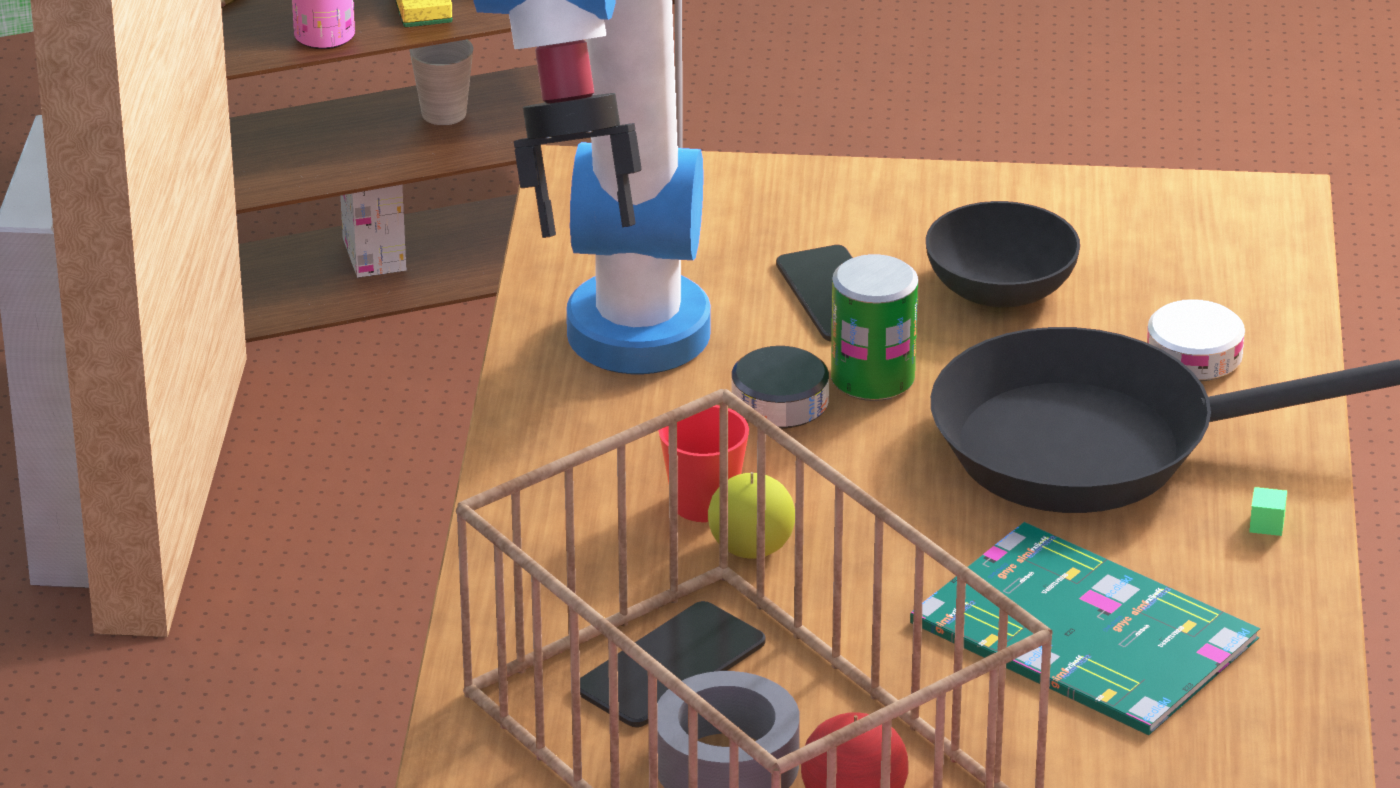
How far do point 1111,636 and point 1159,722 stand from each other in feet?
0.343

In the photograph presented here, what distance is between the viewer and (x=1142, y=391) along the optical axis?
3.911m

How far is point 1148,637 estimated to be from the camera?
3.624m

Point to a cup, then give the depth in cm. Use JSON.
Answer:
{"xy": [703, 458], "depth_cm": 372.2}

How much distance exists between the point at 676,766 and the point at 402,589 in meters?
1.781

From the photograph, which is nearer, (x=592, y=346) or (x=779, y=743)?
(x=779, y=743)

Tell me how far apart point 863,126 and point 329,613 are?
126.0 centimetres

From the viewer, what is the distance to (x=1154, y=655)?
3.605 metres

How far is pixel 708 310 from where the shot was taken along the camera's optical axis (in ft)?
13.056

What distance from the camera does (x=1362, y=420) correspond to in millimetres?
5485

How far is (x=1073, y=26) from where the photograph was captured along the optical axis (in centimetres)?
627.9

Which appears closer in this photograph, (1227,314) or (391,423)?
(1227,314)

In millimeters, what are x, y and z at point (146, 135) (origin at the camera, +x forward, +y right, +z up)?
(4876, -602, 281)

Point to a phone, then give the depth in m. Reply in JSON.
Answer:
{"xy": [680, 651], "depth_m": 3.614}

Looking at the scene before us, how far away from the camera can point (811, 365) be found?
12.805 ft

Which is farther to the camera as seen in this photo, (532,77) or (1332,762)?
(532,77)

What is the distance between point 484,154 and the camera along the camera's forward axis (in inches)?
221.47

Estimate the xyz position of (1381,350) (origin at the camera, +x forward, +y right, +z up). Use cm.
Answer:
(561.1, 85.4, 5.4)

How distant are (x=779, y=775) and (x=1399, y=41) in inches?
128.09
